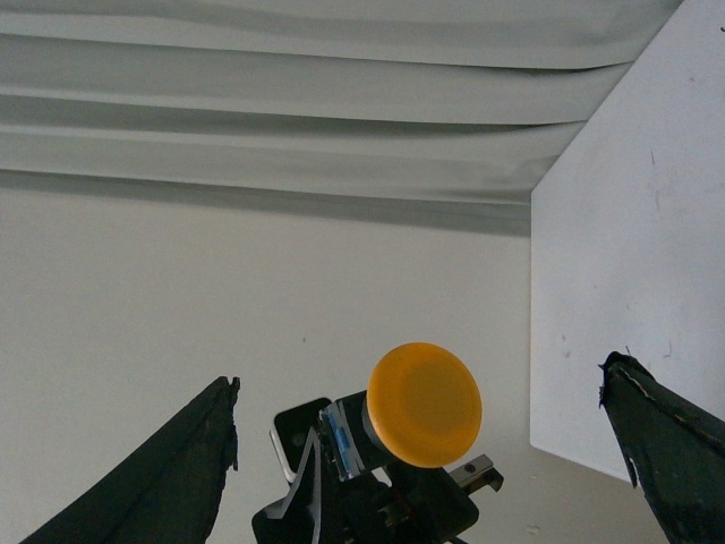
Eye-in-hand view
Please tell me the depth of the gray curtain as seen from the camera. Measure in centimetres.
58.9
